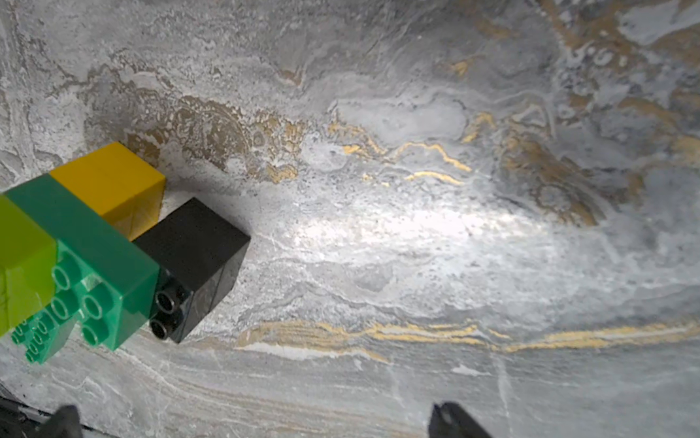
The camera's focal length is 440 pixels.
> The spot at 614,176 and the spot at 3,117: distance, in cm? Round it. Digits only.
28
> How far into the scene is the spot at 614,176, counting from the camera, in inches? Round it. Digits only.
5
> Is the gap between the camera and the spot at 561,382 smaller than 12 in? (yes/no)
Yes
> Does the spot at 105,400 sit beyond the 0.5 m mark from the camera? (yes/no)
No
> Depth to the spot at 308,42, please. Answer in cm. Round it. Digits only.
14
